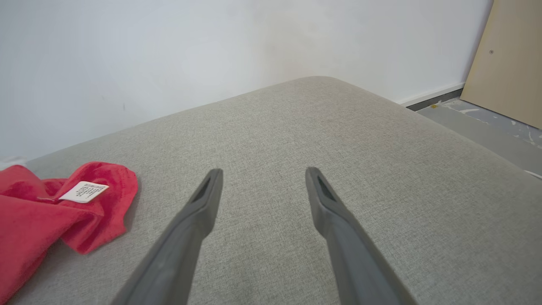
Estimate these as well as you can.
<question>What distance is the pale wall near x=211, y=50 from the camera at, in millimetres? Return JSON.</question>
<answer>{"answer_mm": 544}</answer>
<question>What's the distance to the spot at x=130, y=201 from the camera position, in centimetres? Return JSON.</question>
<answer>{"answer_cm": 20.3}</answer>
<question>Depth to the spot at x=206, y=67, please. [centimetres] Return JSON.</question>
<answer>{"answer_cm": 56.1}</answer>
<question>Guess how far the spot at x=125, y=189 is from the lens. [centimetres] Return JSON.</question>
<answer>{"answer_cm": 21.5}</answer>
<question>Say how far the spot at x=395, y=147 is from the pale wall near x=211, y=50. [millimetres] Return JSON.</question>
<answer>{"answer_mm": 502}</answer>
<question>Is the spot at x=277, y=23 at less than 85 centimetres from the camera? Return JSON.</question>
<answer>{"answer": true}</answer>
